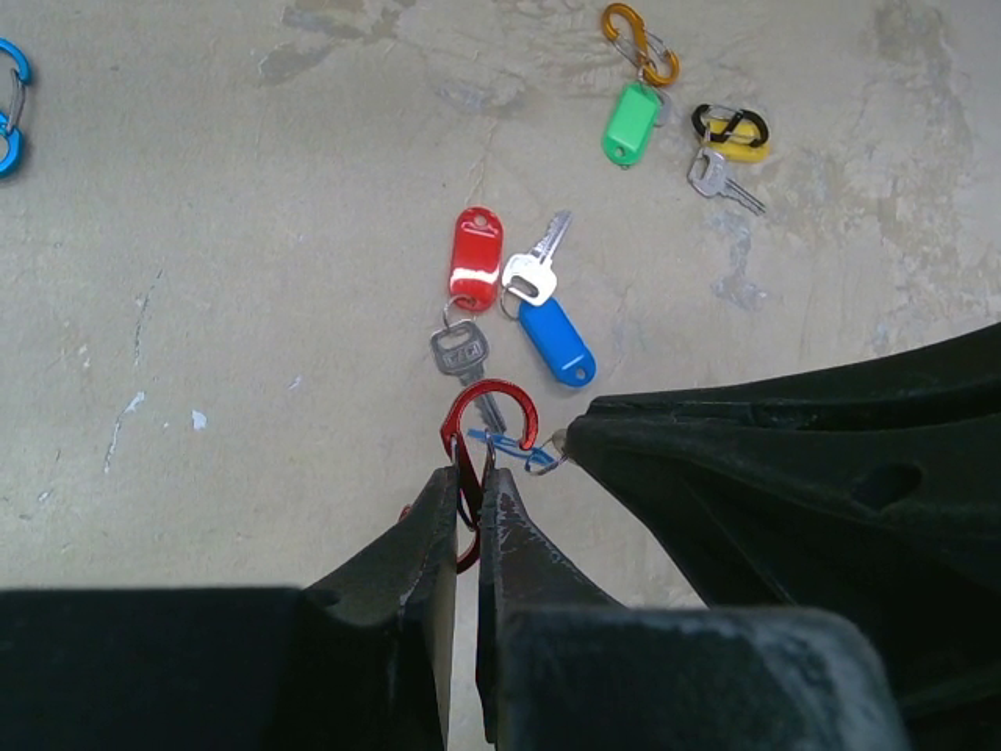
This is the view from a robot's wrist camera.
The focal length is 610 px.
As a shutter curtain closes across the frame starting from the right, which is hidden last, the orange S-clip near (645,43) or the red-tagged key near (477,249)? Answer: The red-tagged key
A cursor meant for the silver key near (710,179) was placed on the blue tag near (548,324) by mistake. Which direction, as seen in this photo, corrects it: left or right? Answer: Right
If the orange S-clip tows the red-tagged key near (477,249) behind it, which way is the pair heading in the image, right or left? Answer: Right
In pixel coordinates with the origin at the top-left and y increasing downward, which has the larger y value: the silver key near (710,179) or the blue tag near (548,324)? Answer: The blue tag
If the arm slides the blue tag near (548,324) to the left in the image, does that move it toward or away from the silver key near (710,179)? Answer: Away from
